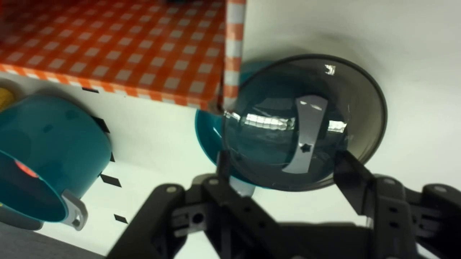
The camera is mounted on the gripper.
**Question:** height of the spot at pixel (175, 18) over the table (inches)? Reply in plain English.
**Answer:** Its height is 1.6 inches.

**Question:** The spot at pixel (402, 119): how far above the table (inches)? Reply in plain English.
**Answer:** It's 0.0 inches up.

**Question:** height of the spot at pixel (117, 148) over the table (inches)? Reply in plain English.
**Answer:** Its height is 0.0 inches.

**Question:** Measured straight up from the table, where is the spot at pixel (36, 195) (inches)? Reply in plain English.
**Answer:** Its height is 2.5 inches.

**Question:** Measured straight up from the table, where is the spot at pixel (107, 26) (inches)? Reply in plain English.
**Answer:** Its height is 2.3 inches.

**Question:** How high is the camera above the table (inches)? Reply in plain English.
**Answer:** The camera is at 7.0 inches.

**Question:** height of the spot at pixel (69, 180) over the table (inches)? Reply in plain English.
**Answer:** Its height is 2.7 inches.

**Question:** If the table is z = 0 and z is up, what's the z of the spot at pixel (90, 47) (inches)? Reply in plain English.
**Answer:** It's 3.0 inches up.

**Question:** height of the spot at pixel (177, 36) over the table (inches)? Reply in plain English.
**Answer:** Its height is 2.2 inches.

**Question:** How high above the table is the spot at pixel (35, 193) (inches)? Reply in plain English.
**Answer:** Its height is 2.4 inches.

